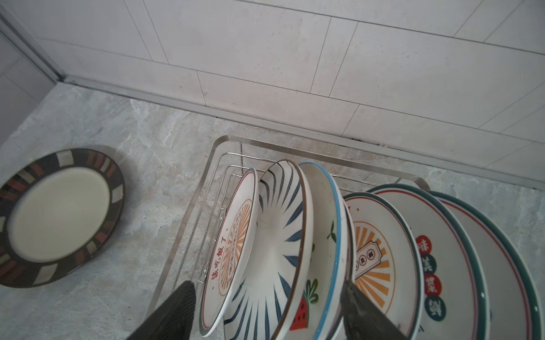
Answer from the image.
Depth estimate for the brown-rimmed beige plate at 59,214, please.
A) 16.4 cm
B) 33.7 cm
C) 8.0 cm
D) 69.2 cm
B
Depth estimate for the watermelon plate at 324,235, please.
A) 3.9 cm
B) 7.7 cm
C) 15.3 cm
C
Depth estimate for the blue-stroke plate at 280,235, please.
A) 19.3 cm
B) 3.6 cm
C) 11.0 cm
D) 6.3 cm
A
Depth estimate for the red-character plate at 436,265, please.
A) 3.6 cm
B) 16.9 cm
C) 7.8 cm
B
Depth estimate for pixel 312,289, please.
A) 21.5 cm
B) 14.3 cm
B
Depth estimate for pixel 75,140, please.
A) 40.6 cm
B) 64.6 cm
A
